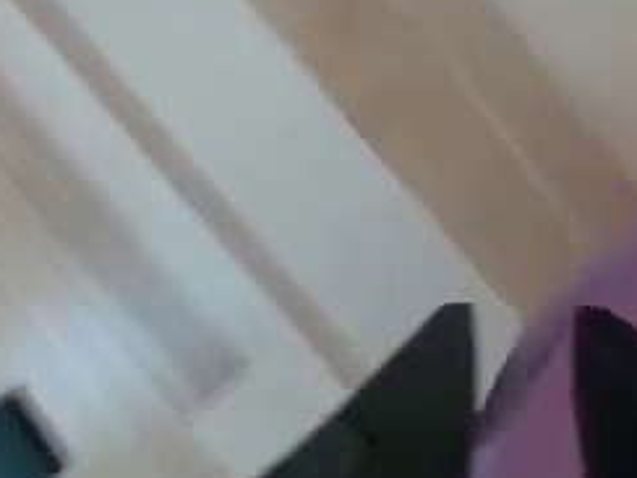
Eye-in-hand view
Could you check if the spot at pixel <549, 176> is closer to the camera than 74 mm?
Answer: no
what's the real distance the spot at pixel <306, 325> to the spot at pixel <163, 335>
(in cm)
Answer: I get 3.9 cm.
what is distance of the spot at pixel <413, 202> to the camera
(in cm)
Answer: 17.2 cm from the camera.
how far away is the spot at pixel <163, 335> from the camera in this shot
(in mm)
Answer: 212 mm from the camera.
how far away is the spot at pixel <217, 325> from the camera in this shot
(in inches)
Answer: It's roughly 8.0 in from the lens.
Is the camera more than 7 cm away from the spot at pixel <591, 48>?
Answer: yes
